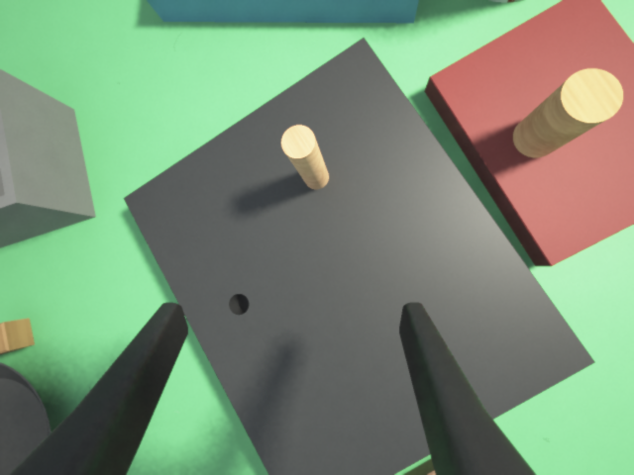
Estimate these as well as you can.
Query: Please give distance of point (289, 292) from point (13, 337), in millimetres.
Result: 191 mm
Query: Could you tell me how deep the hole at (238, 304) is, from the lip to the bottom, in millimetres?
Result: 15 mm
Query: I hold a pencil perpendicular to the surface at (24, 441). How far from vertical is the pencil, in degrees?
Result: 0°
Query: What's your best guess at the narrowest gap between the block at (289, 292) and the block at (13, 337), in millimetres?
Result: 113 mm
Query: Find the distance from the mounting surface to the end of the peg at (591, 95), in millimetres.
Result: 45 mm
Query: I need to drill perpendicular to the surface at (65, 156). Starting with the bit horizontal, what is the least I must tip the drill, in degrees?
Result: 0°
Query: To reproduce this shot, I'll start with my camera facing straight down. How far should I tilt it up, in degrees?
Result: 9°
